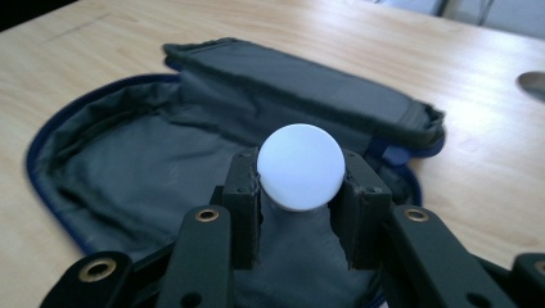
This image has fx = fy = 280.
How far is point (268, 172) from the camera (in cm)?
9.0
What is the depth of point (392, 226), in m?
0.068
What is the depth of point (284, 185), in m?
0.088
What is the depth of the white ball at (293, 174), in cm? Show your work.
True size ≈ 2.8 cm
Opposite edges: (270, 197), (331, 137)
Size in the image = √((331 - 270)² + (197 - 137)²) = 86 px
Distance from the camera = focal length · true size / size in the image = 280 · 2.8 / 86 = 9.1 cm
